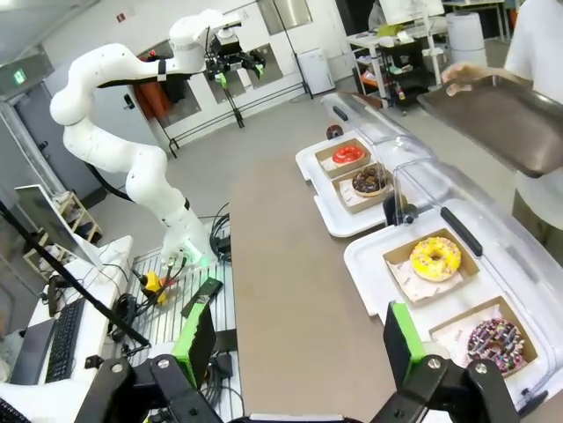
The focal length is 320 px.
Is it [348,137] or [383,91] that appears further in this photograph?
[383,91]

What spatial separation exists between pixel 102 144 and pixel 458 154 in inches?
92.21

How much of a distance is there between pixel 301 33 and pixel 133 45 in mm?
2248

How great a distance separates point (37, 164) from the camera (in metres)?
2.884

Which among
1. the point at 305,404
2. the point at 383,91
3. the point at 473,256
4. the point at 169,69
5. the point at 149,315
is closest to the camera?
the point at 305,404

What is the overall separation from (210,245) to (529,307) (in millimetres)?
934

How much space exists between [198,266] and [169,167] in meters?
3.219

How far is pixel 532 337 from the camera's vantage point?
0.369 meters

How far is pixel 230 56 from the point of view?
726mm

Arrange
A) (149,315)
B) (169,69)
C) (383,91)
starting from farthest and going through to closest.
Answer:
(383,91) > (149,315) > (169,69)

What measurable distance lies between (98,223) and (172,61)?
11.022 ft

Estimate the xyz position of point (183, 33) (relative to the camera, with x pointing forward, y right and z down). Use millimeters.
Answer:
(753, -274, -514)

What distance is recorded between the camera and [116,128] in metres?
3.657

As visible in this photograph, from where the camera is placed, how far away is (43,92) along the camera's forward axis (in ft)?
10.428

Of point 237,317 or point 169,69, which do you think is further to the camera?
point 169,69

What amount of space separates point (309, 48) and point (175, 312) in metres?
4.074

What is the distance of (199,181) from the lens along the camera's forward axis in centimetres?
324.3

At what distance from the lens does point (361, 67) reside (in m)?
3.338

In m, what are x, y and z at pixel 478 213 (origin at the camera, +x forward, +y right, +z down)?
(0.579, 0.407, -0.012)

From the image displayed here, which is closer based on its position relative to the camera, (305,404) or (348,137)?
(305,404)

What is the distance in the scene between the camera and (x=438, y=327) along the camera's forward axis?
0.450 meters

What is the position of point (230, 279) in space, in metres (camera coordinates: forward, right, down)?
(0.954, -0.160, 0.183)

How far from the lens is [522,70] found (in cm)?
50.4
